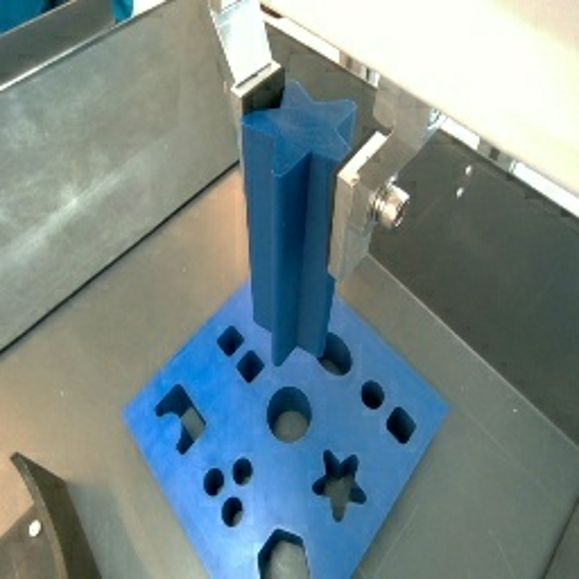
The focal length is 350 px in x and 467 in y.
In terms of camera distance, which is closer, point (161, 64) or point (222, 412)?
point (222, 412)

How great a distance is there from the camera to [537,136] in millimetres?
67

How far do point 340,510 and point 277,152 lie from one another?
0.31 meters

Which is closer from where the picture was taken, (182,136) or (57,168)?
(57,168)

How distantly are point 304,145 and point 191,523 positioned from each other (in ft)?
0.91

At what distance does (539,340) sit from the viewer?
363mm

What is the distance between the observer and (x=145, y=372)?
0.43 meters

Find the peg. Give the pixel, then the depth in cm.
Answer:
[290,249], 14.0 cm

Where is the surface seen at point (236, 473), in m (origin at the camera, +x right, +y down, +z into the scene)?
(-0.044, 0.131, 0.332)

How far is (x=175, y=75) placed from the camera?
55.4 cm

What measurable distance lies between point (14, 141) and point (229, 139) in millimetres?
298

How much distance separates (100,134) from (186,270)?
0.19 m

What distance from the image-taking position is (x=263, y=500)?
1.018 feet

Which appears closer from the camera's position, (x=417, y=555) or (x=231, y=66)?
(x=231, y=66)

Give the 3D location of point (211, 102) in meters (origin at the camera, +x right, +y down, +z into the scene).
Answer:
(-0.118, -0.231, 0.580)

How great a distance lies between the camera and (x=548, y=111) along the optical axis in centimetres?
6.4

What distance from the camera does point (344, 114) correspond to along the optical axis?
0.13 meters

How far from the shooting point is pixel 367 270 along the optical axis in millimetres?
477
